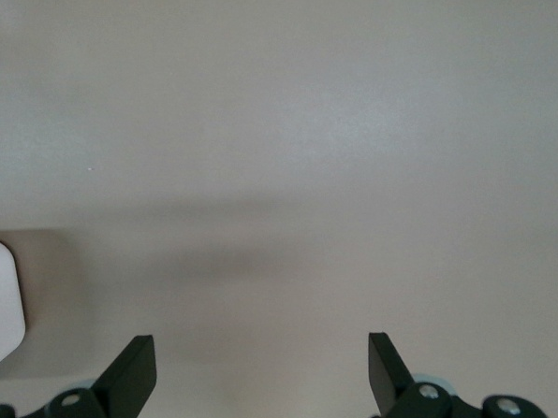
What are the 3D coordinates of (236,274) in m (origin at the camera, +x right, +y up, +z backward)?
(-0.068, -0.105, -0.584)

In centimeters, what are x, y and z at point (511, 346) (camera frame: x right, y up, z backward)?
(38.4, -22.7, -58.4)

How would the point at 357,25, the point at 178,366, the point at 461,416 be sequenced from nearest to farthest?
the point at 461,416, the point at 357,25, the point at 178,366

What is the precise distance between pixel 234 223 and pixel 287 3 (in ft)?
1.109

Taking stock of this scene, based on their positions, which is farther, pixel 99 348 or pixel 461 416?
pixel 99 348

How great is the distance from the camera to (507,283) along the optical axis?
1.870ft

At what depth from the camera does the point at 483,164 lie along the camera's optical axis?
0.546 metres

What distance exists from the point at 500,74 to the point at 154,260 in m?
0.604

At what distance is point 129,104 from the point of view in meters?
0.553

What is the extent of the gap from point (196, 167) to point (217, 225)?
0.096m

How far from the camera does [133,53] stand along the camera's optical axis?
54.3 centimetres

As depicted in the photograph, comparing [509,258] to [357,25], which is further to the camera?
[509,258]

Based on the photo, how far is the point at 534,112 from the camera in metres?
0.532

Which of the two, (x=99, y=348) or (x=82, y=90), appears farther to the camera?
(x=99, y=348)

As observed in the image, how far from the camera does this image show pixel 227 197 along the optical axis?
56.8cm

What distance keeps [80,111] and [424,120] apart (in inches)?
20.68

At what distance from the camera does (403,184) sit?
55.5cm

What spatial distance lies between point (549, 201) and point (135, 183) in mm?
645

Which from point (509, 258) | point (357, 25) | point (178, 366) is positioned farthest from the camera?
point (178, 366)

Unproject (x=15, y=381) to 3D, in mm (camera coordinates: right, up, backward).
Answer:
(-451, -297, -623)

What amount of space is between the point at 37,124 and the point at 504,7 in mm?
720

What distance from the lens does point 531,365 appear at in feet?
1.927

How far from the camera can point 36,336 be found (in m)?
0.611
